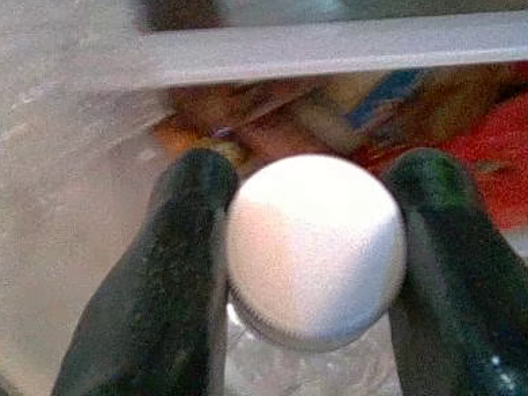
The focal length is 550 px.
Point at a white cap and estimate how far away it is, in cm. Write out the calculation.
Position in the image: (313, 226)
Edge pixels: (315, 154), (315, 349)
Size in the image = 349 − 154 = 195 px
Physical size ≈ 2.9 cm
Distance = focal length × physical size ÷ size in the image = 550 × 2.9 ÷ 195 = 8.2 cm
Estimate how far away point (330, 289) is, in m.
0.08
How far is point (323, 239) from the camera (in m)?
0.08
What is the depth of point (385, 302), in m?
0.08
